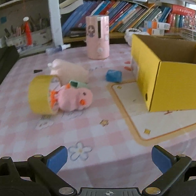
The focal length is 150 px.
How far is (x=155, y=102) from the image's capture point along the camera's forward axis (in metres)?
0.29

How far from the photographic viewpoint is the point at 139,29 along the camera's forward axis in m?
0.74

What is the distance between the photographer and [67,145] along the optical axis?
0.24 meters

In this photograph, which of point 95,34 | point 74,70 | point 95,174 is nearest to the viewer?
point 95,174

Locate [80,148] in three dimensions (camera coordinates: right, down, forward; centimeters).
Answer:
(-3.1, 8.5, 23.9)

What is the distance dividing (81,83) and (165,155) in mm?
255

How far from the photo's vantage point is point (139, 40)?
1.135 feet

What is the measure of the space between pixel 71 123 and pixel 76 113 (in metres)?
0.03

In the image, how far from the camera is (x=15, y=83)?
44.3cm

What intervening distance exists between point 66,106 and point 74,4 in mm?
555

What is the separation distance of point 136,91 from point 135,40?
0.14 metres

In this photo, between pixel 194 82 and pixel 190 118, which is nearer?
pixel 194 82

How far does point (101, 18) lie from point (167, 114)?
0.37 metres

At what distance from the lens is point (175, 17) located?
764mm

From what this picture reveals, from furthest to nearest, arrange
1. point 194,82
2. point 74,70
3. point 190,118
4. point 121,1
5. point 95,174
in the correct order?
point 121,1 → point 74,70 → point 190,118 → point 194,82 → point 95,174

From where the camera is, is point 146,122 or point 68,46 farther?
point 68,46

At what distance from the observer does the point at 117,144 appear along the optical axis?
9.51 inches

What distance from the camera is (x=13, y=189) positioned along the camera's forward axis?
5.2 cm

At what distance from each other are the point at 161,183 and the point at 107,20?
0.52 m

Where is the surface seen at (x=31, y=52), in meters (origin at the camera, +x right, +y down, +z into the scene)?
(-0.346, -0.239, 0.693)

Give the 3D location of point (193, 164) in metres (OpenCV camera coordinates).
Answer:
(0.061, 0.042, 0.073)

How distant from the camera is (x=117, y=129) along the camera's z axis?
0.883ft

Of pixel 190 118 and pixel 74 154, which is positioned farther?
pixel 190 118
